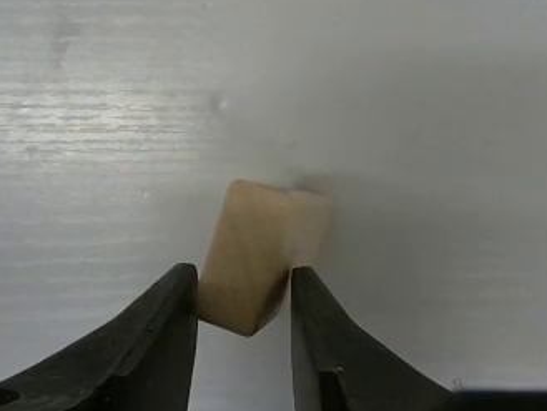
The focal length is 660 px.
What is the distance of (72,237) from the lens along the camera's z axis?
18.5cm

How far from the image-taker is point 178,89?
182mm

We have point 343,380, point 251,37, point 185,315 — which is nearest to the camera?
point 343,380

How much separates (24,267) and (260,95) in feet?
0.272

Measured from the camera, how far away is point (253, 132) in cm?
18.4

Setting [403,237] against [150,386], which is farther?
[403,237]

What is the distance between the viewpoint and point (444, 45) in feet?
0.606

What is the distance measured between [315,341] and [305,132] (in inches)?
3.78

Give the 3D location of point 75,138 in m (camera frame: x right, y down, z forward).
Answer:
(-0.055, -0.019, 0.182)

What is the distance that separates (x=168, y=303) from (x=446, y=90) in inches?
4.32

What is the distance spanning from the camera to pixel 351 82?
0.184 meters

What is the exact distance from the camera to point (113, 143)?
0.183 metres

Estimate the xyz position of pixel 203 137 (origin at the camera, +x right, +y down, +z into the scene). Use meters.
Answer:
(-0.020, -0.019, 0.184)

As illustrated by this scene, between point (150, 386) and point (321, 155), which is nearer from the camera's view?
point (150, 386)

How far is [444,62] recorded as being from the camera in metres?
0.185

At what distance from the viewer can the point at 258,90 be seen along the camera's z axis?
0.183 metres

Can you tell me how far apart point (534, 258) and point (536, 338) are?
0.024m

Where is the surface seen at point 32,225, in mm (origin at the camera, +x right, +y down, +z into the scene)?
(-68, 6, 184)

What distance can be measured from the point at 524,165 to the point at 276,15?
0.083 meters

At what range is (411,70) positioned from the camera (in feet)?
0.606

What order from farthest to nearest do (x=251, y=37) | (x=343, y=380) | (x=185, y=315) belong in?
(x=251, y=37)
(x=185, y=315)
(x=343, y=380)

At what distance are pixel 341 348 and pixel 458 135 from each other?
110 millimetres
